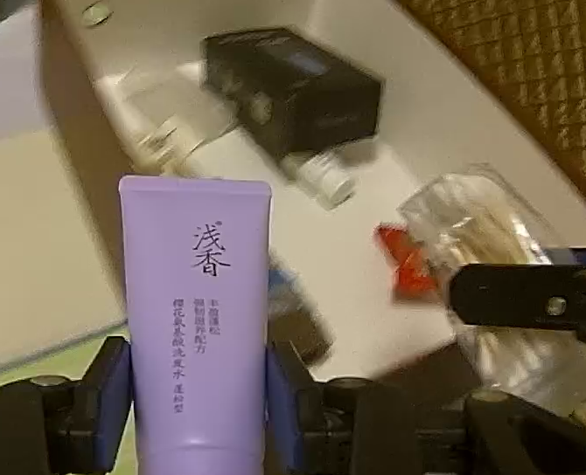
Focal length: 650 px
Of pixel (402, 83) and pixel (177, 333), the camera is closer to pixel (177, 333).
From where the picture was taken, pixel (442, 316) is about 41.4 cm away.
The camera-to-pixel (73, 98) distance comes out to 35.9 cm.
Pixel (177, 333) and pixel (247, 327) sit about 1.5 cm from each other.
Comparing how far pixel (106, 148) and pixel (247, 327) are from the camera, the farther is pixel (106, 148).
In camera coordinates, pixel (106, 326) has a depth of 35.6 cm.
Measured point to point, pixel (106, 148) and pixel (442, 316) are 23.5 cm apart.
